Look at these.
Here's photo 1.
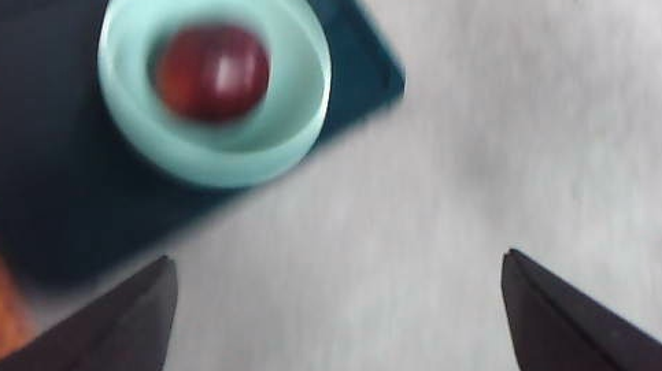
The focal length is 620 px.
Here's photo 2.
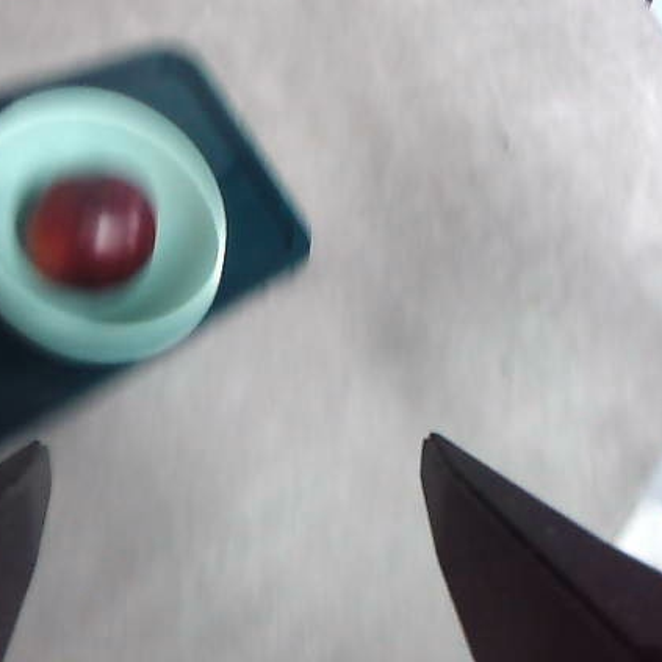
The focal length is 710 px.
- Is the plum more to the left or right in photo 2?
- left
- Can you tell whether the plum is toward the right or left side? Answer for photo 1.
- left
